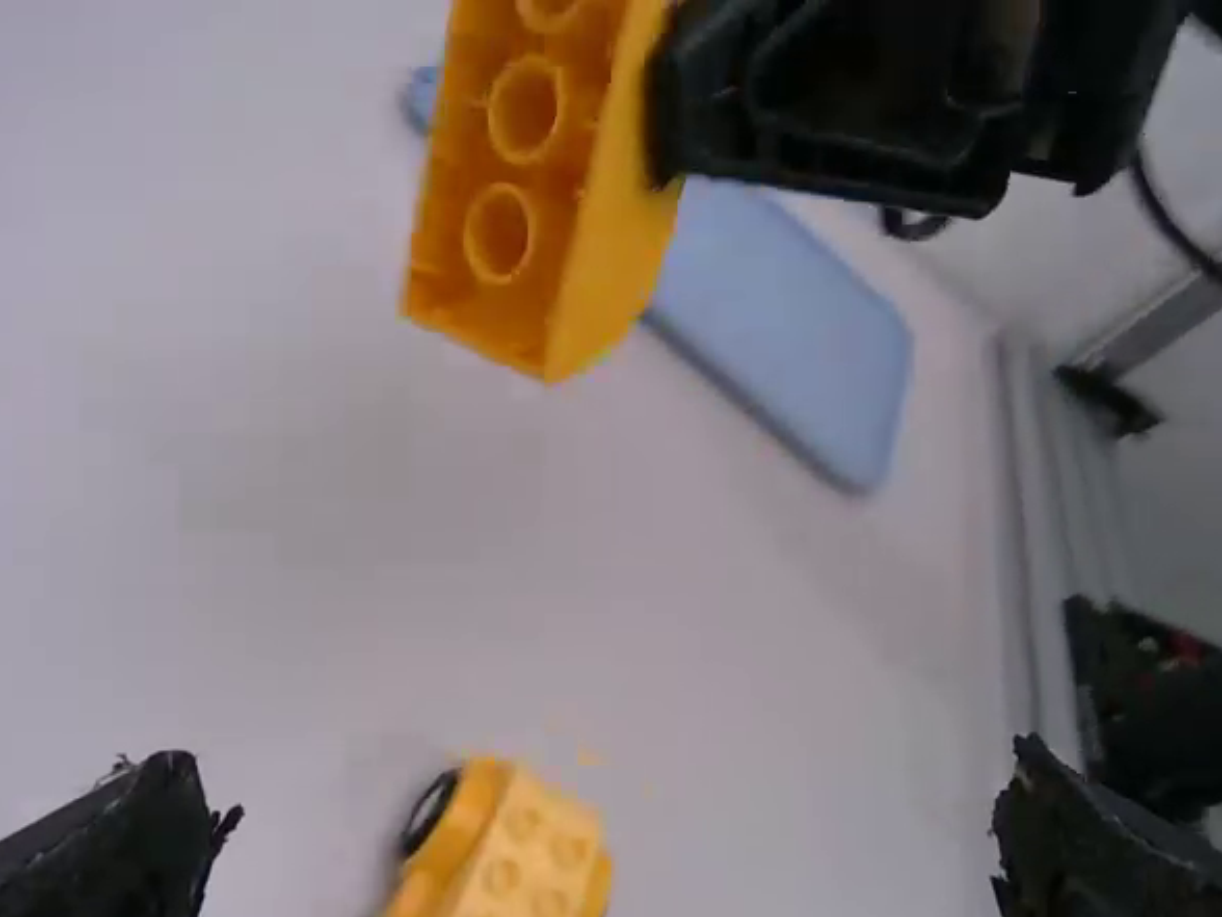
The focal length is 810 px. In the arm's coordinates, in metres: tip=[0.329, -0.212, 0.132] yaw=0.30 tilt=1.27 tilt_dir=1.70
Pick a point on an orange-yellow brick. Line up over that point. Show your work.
Orange-yellow brick: pixel (543, 223)
Where the gripper would land: below the picture
Gap right in the picture ≈ -0.026 m
Gap up in the picture ≈ 0.059 m
Picture right, in the arm's axes = (cos(yaw), sin(yaw)) = (cos(0.30), sin(0.30)) = (0.955, 0.296)
Picture up, in the arm's axes = (-sin(yaw), cos(yaw)) = (-0.296, 0.955)
Move = gap right × picture right + gap up × picture up = -0.026 × (0.955, 0.296) + 0.059 × (-0.296, 0.955) = (-0.042, 0.049) m
New position = tip + move = (0.329, -0.212) + (-0.042, 0.049) = (0.287, -0.163) m
Distance to move = √((-0.042)² + 0.049²) = 0.065 m
Lined up to begin with (within 0.02 m)? 0.065 ≥ 0.02, so no
